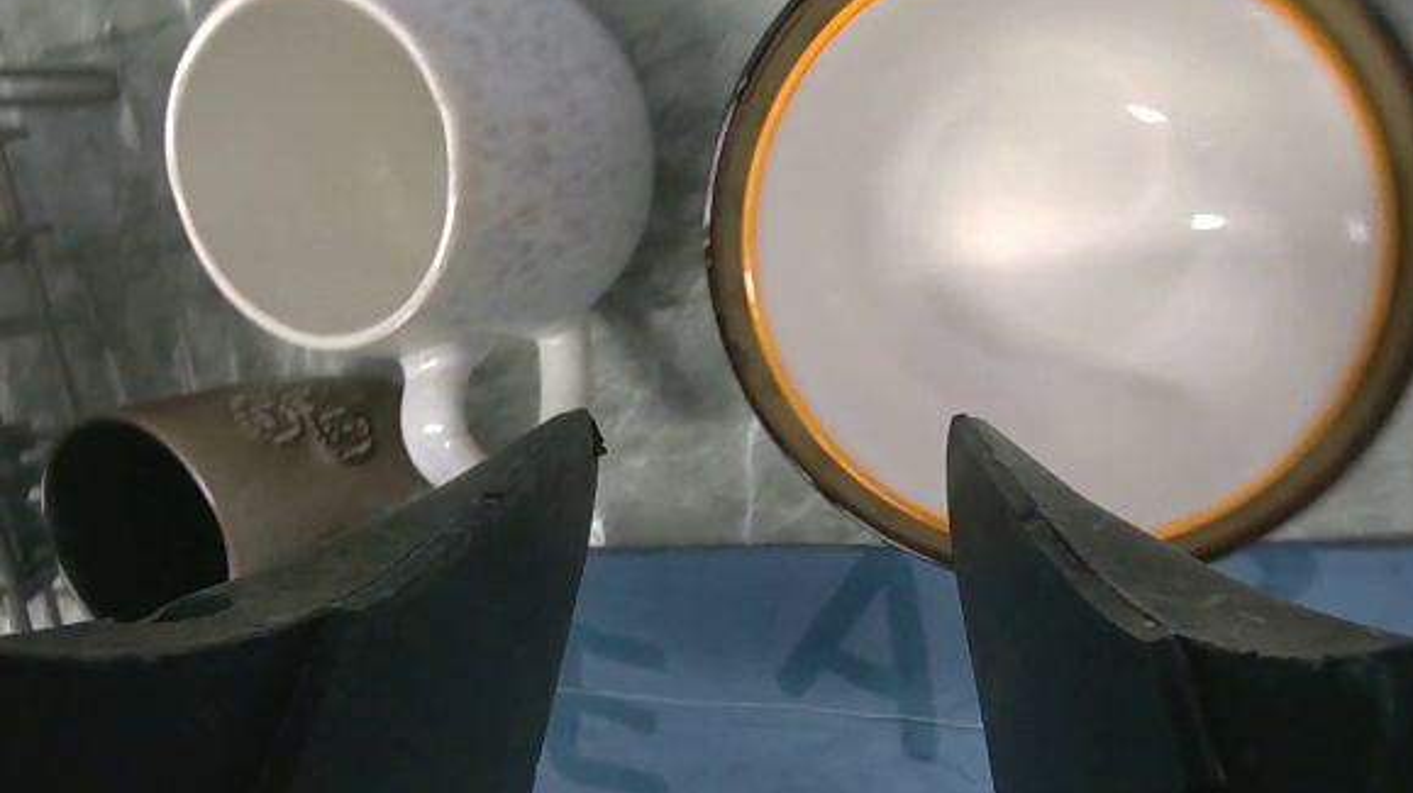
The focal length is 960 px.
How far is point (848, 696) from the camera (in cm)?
27.3
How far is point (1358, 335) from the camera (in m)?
0.16
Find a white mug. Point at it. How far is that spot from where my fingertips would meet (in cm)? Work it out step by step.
Where the fingertips would meet: pixel (764, 441), depth ≈ 14.9 cm
White mug: pixel (386, 145), depth ≈ 25.0 cm
Ahead = object depth − fingertip depth = 25.0 − 14.9 = 10.1 cm
Right of the fingertips ≈ -10.3 cm
Down from the fingertips ≈ -6.5 cm
Distance = √(ahead² + right² + down²) = √(10.1² + (-10.3)² + (-6.5)²) = 15.8 cm
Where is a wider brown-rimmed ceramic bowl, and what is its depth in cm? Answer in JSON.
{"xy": [1082, 169], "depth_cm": 19.0}
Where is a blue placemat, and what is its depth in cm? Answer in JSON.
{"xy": [767, 747], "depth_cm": 28.5}
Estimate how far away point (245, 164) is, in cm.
21.7
